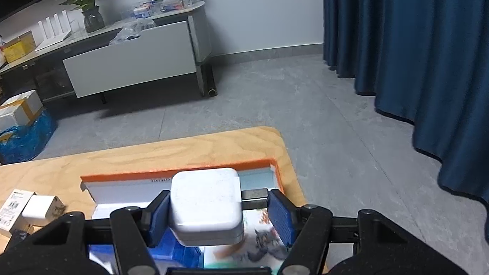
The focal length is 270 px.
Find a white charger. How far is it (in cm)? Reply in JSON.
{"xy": [206, 212], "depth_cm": 12.0}
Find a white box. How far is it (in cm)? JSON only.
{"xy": [9, 219], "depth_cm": 26.5}
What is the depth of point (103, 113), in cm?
135.3
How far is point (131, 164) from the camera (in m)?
0.367
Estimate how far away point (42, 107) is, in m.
1.220
